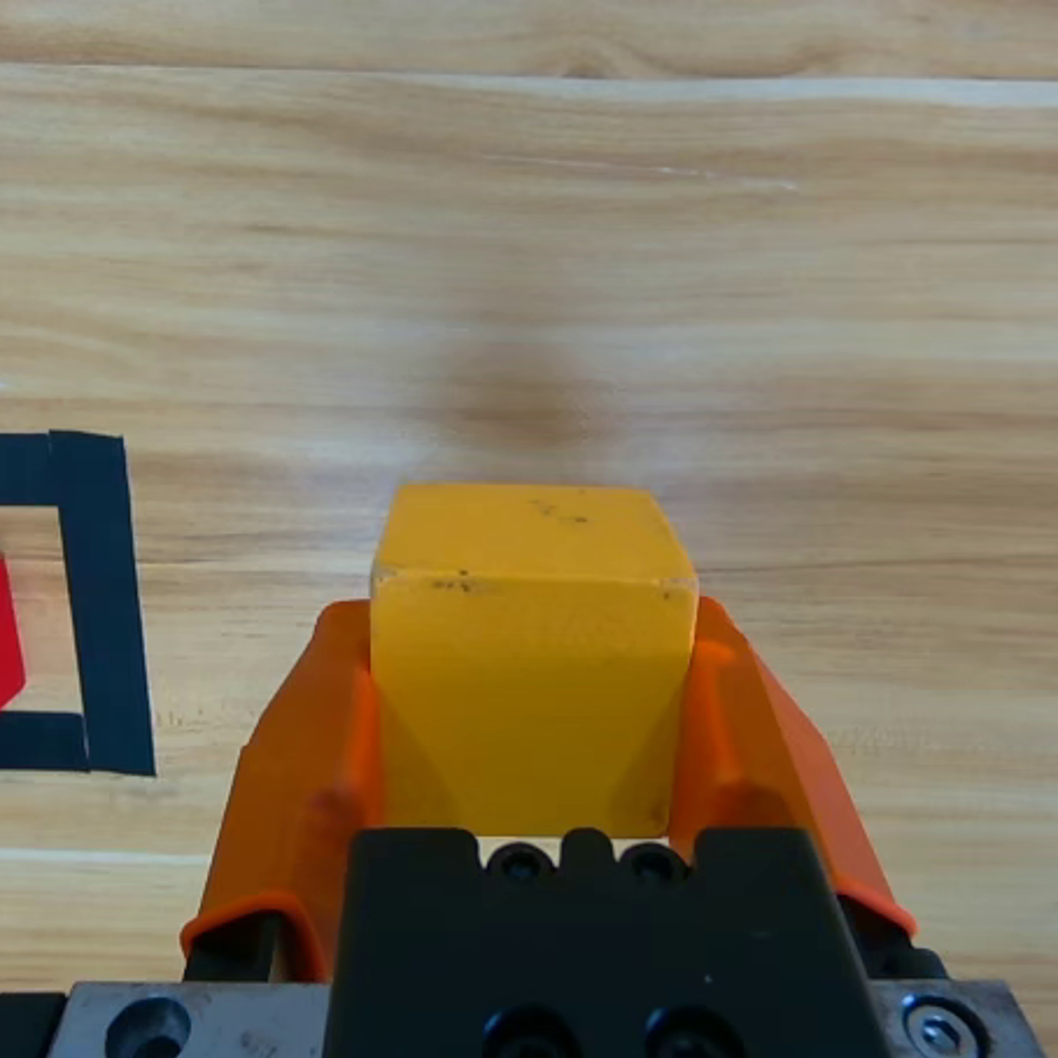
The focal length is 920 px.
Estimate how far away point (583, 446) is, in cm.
23.9
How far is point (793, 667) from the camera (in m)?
0.259
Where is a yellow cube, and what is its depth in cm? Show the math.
Position in the image: (532, 639)
Opposite edges: (372, 657), (687, 662)
Size in pixels = √((687 − 372)² + (662 − 657)²) = 315 px
Physical size ≈ 4.0 cm
Distance = focal length × physical size ÷ size in pixels = 920 × 4.0 ÷ 315 = 11.7 cm
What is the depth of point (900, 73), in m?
0.209
